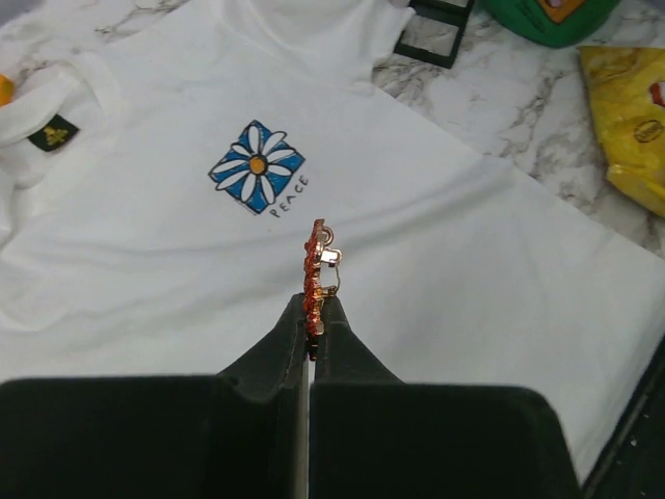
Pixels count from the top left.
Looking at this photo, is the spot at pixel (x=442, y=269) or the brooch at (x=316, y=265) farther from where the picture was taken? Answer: The spot at pixel (x=442, y=269)
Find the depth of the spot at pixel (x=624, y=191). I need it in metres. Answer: Approximately 0.373 metres
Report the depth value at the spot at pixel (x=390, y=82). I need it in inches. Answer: Approximately 17.1 inches
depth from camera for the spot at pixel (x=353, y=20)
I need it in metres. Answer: Approximately 0.445 metres
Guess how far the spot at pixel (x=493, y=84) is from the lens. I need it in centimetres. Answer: Approximately 43.8 centimetres
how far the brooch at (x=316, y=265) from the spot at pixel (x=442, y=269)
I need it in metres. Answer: Approximately 0.259 metres
